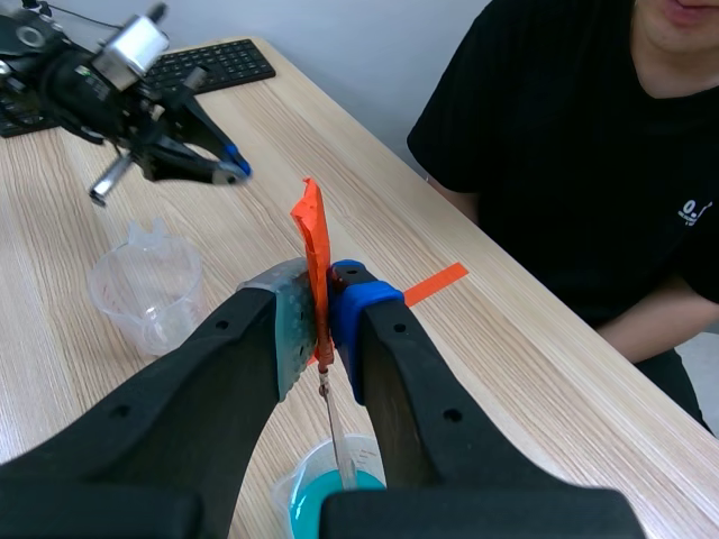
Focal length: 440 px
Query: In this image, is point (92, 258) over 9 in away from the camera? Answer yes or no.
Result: yes
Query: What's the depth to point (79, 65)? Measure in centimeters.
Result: Roughly 34 cm from the viewpoint.
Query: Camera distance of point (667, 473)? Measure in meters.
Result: It's 0.40 m away.
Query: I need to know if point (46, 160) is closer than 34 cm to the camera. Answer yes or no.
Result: no
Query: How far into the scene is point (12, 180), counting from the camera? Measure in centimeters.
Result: It's about 56 cm away.
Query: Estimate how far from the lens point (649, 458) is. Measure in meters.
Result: Approximately 0.41 m.
